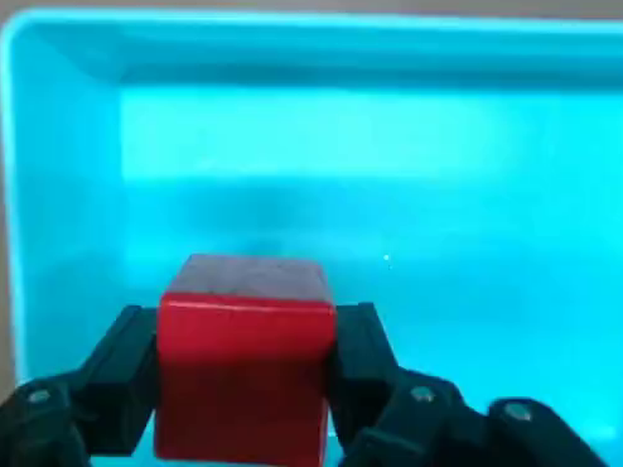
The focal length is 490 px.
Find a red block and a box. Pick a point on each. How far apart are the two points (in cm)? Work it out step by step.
Red block: pixel (245, 322), depth: about 11.9 cm
Box: pixel (474, 173), depth: about 27.3 cm
Offset in the image plane: about 12.2 cm
Depth offset = 27.3 - 11.9 = 15.4 cm
Distance = sqrt(offset in the image plane^2 + depth offset^2) = sqrt(12.2^2 + 15.4^2) = 19.6 cm
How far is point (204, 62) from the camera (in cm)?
26.2
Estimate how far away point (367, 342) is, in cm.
11.9
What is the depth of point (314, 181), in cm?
27.2
